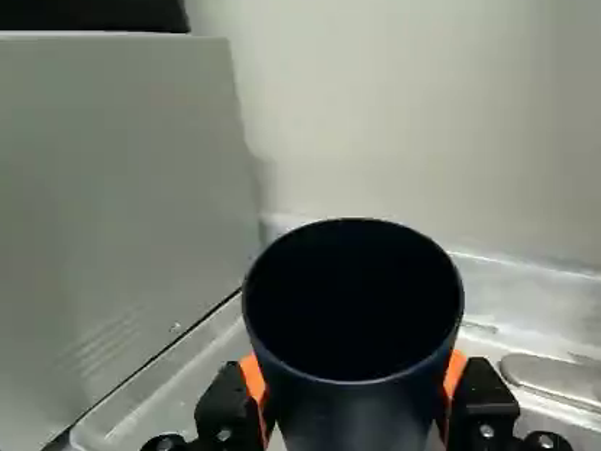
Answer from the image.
<question>How far apart are the point at 539,155 and the point at 335,97 in real space, point to point, in centimeters?</question>
<answer>24.5</answer>
<question>Which is the more faraway one, the point at 539,155 or the point at 60,264?</question>
<answer>point at 539,155</answer>
<question>Along the viewing direction, how far away is the point at 335,97, in centimeters?</question>
<answer>44.9</answer>
<question>dist the point at 60,264 to the point at 136,68, in centimeters?</question>
<answer>17.4</answer>
<question>Say the depth of the point at 70,187. Give it in centimeters.</question>
<answer>29.7</answer>
<question>Is distance camera to the point at 136,68 smaller than 76 centimeters? Yes or no?</question>
<answer>Yes.</answer>
<question>Less than 20 centimeters between the lens and the point at 458,196? Yes or no?</question>
<answer>No.</answer>
<question>how far away is the point at 464,213 from the camera in this shot
Give it in centimeters.</question>
<answer>41.0</answer>
